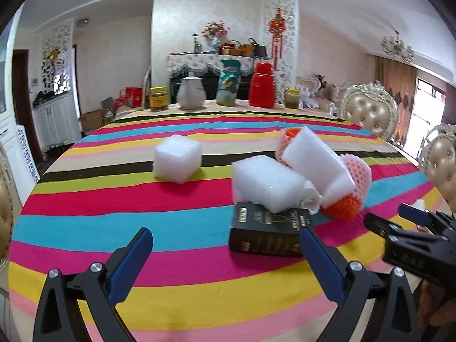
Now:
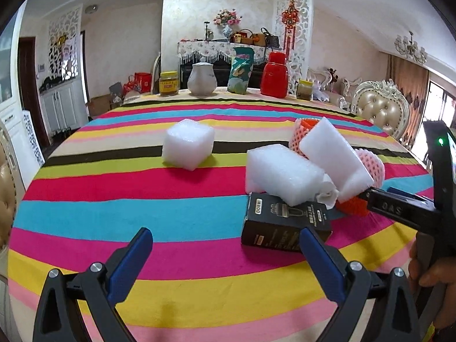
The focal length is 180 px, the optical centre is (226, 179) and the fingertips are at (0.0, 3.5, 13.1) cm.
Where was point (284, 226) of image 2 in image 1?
[269, 233]
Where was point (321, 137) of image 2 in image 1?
[303, 146]
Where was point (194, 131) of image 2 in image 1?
[183, 146]
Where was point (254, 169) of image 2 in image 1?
[238, 180]
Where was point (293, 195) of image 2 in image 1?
[275, 203]
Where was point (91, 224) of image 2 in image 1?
[87, 237]
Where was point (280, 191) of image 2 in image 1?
[262, 200]
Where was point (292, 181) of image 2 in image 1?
[274, 189]
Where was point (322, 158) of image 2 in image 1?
[305, 165]
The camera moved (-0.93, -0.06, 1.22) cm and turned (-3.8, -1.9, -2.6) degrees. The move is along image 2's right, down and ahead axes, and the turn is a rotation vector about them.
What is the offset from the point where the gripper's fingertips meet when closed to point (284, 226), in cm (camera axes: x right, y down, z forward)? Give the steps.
Match in image 1: (269, 233)
Lens distortion: too large to triangulate
Depth ≈ 14.8 cm
Right of the camera ≈ 5.1 cm
Down from the camera ≈ 4.2 cm
From the fingertips = (right, down, depth) − fingertips = (5.1, 4.2, 14.8) − (0.0, 3.5, 13.1) = (5.1, 0.7, 1.7) cm
Between the fingers? no
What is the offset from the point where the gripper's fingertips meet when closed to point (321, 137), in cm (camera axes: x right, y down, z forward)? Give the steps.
Match in image 1: (303, 146)
Lens distortion: too large to triangulate
Depth ≈ 18.8 cm
Right of the camera ≈ 11.3 cm
Down from the camera ≈ -5.0 cm
From the fingertips = (right, down, depth) − fingertips = (11.3, -5.0, 18.8) − (0.0, 3.5, 13.1) = (11.3, -8.5, 5.7) cm
Between the fingers? no
